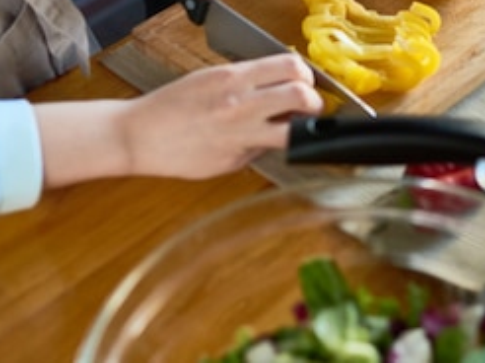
[request] Does the yellow bell pepper seen at (369, 42) fit in 0.04 meters of space side to side?
[reply] no
[request] The yellow bell pepper seen at (369, 42) — real length?
[reply] Probably 0.11 meters.
[request] Measure the large kitchen knife seen at (237, 30) to the yellow bell pepper seen at (369, 42), straight line.
[reply] About 0.13 meters apart.
[request] How far does the yellow bell pepper seen at (369, 42) lie from the point of view of this shot?
[reply] Its depth is about 1.39 meters.
[request] camera to the large kitchen knife seen at (237, 30) distance pls
[reply] 1.31 meters from the camera.
